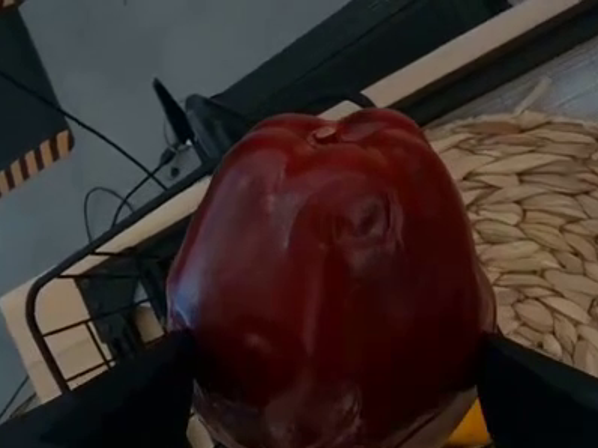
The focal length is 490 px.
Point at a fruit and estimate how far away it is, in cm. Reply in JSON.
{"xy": [332, 302], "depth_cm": 8.8}
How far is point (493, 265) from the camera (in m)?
0.314
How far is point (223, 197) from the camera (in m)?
0.099
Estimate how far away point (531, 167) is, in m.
0.300
